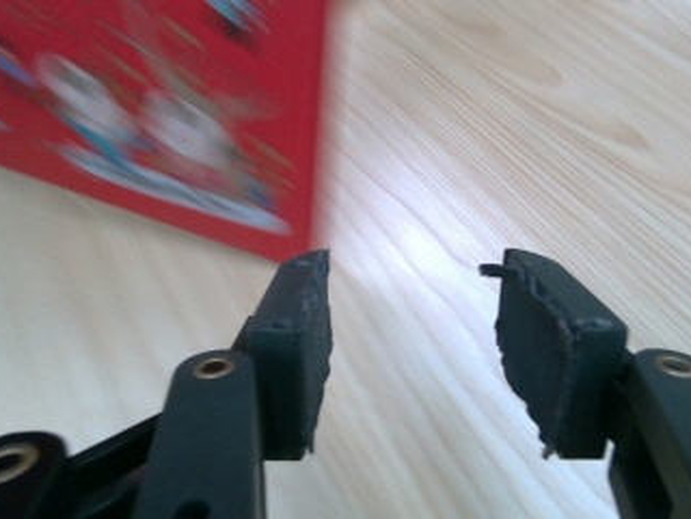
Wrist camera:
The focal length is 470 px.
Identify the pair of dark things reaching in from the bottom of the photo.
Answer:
Gripper fingers
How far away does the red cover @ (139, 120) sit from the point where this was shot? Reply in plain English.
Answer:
Approximately 18.0 cm.
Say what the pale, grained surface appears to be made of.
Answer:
Wood or wood-look laminate
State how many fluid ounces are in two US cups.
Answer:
Two US cups contain 16 US fluid ounces.
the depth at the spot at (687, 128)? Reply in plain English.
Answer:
Close to 18.9 cm.
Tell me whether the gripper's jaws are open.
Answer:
Yes, there is a clear gap between the two jaws.
